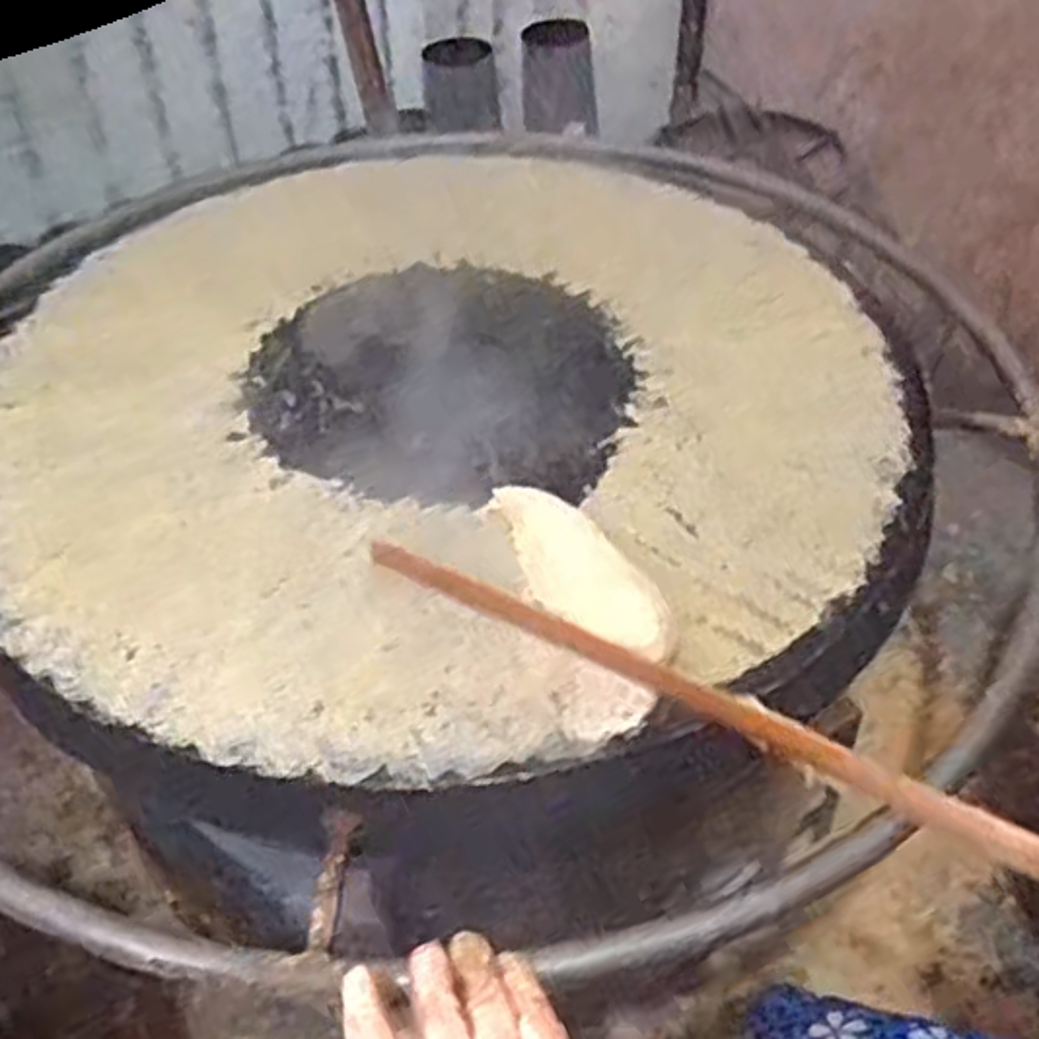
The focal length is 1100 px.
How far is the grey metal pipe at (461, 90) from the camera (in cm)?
136.5
